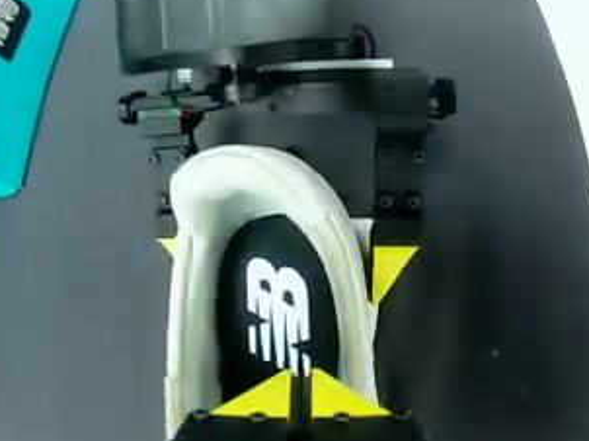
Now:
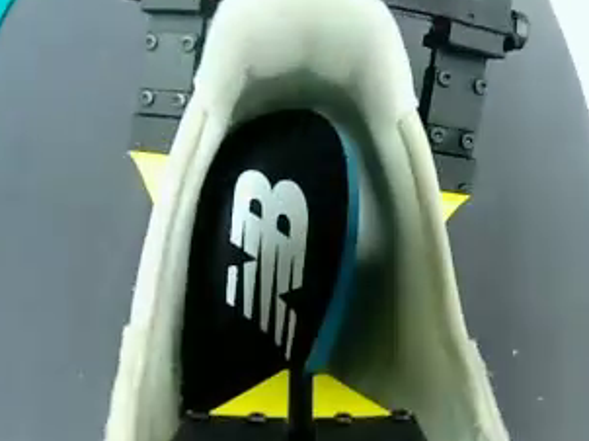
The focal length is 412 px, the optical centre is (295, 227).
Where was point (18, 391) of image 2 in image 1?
[101, 403]
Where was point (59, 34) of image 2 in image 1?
[92, 114]
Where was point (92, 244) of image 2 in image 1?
[145, 290]
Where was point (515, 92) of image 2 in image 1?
[493, 105]
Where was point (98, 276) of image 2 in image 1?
[152, 313]
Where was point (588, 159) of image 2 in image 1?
[573, 159]
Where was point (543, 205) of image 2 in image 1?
[521, 215]
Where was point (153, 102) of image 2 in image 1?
[163, 195]
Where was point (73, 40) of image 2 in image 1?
[104, 119]
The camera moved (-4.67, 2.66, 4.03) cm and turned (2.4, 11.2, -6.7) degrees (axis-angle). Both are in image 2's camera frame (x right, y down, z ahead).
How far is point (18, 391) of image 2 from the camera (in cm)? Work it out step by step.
Same point in image 1: (101, 403)
Lens distortion: too large to triangulate
Estimated depth: about 15.4 cm
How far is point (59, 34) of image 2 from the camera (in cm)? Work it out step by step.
Same point in image 1: (92, 114)
Lens distortion: too large to triangulate
Estimated depth: about 20.9 cm
